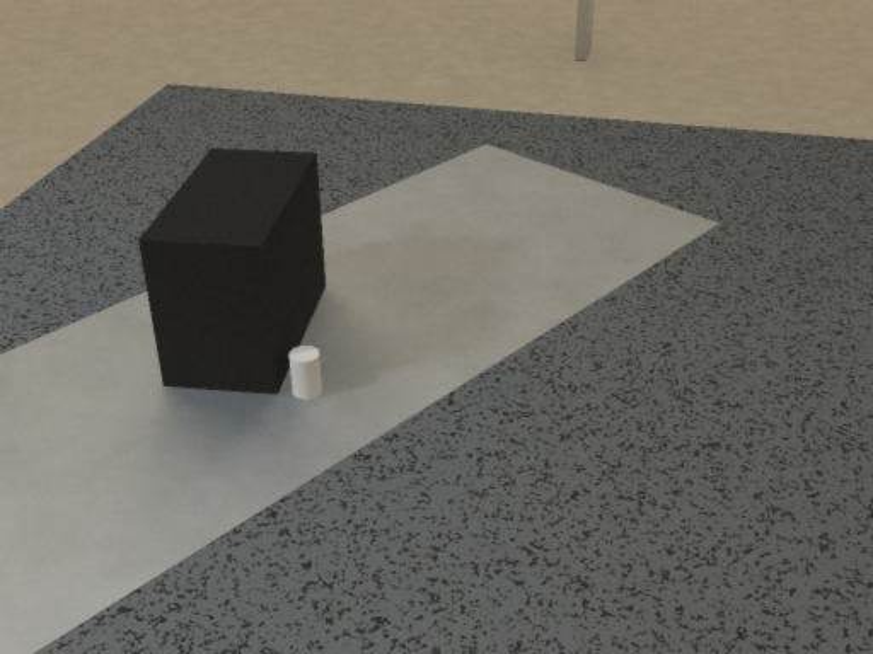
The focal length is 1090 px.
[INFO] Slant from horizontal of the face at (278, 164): 0 degrees
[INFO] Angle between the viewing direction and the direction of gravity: 58 degrees
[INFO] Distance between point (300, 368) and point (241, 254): 7 cm
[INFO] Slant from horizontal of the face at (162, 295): 90 degrees
